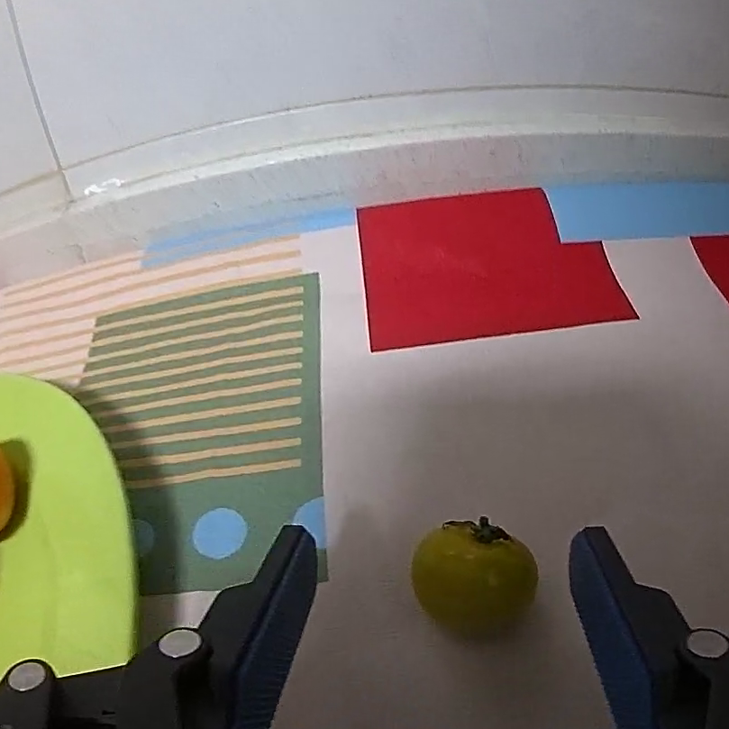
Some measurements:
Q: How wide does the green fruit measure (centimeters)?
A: 3.1 centimeters
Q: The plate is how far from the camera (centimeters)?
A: 13.9 centimeters
